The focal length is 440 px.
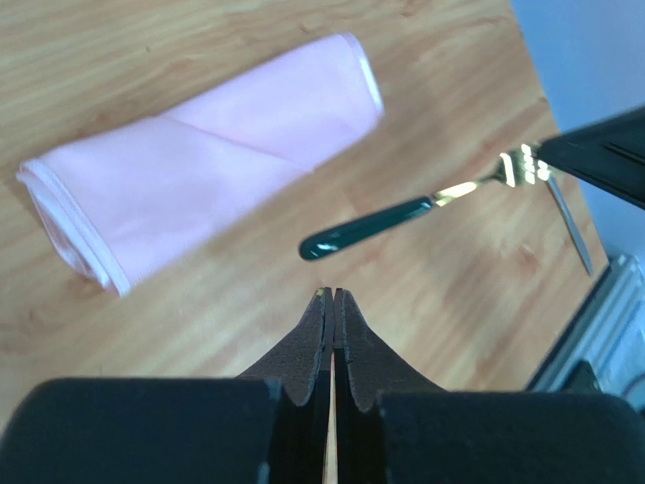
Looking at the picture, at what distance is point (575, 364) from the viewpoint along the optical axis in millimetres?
548

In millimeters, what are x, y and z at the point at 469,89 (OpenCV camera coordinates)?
(160, -166, 469)

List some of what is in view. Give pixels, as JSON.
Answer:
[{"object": "fork", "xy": [374, 223]}]

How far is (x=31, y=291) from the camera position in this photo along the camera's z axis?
0.255 meters

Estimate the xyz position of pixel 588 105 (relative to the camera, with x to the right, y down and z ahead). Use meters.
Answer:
(0.345, -0.177, 0.552)

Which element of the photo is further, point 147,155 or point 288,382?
point 147,155

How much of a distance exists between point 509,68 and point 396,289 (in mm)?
311

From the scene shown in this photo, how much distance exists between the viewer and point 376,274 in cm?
38.9

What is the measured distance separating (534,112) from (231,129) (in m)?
0.405

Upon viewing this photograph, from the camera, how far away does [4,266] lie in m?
0.249

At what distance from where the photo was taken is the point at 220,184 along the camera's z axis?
29.3 centimetres

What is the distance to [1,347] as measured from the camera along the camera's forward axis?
9.71 inches

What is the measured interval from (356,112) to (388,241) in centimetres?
11.7

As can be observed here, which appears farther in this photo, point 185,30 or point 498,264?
point 498,264

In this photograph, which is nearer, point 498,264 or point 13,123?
point 13,123

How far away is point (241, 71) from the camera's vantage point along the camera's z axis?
331 millimetres

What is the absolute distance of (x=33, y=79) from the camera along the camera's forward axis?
0.858 feet

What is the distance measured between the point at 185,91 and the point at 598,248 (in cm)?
57.6
